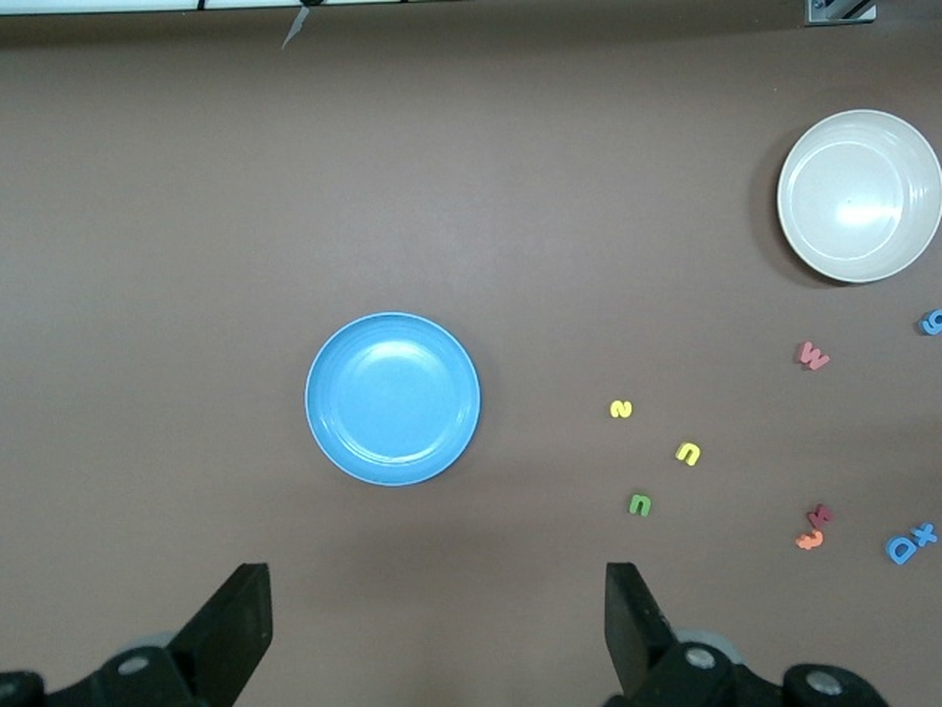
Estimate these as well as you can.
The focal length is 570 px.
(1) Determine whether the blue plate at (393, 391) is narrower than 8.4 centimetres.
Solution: No
